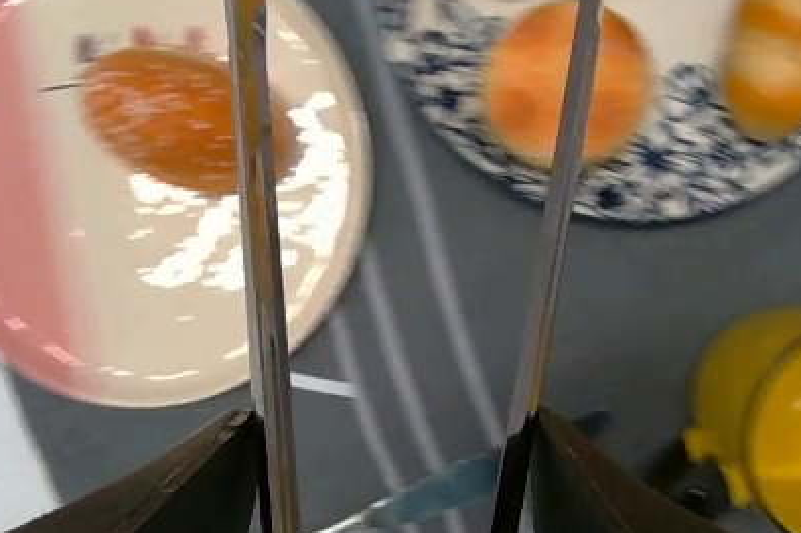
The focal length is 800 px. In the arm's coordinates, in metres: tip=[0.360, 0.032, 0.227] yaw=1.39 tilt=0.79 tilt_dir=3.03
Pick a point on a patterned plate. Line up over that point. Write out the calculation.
Patterned plate: pixel (690, 181)
Spot straight below the gripper: (449, 331)
Error right in the image ≈ 0.102 m
Error up in the image ≈ 0.065 m
Image right, in the arm's axes = (cos(yaw), sin(yaw)) = (cos(1.39), sin(1.39)) = (0.180, 0.984)
Image up, in the arm's axes = (-sin(yaw), cos(yaw)) = (-0.984, 0.180)
Move = error right · image right + error up · image up = 0.102 · (0.180, 0.984) + 0.065 · (-0.984, 0.180) = (-0.046, 0.112) m
Target = tip + move = (0.360, 0.032) + (-0.046, 0.112) = (0.314, 0.144) m
Distance to move = √((-0.046)² + 0.112²) = 0.121 m
Lined up before moving (within 0.02 m)? 0.121 ≥ 0.02, so no
